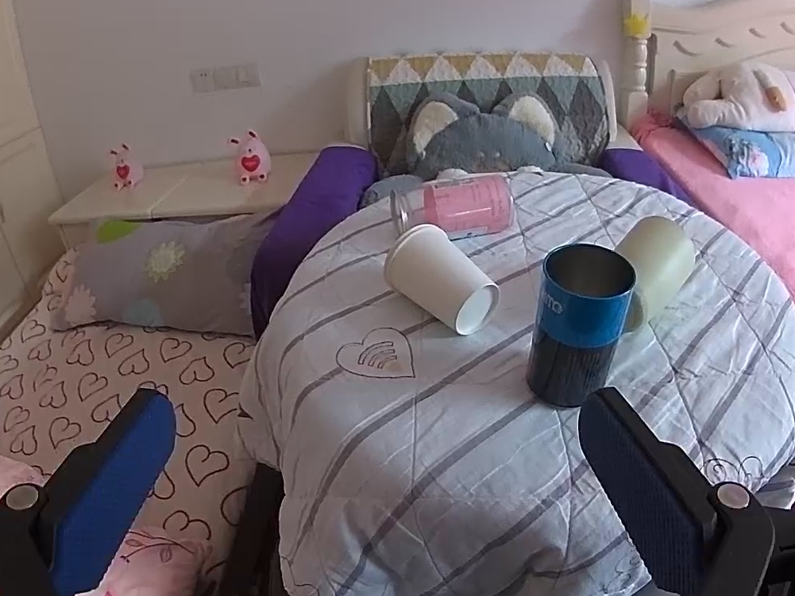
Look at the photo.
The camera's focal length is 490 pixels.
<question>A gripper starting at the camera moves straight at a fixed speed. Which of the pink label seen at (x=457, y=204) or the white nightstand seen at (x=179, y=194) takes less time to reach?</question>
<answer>the pink label</answer>
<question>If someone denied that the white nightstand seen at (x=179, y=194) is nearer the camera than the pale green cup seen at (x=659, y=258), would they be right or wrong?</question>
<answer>right</answer>
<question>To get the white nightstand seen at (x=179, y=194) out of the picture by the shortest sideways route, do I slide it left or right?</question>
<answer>left</answer>
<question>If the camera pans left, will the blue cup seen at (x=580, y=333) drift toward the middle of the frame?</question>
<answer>no</answer>
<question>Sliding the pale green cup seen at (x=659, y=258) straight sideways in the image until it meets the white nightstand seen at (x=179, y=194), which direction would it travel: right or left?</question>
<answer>left</answer>
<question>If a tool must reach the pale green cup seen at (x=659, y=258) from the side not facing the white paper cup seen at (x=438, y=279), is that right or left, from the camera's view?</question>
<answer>right</answer>
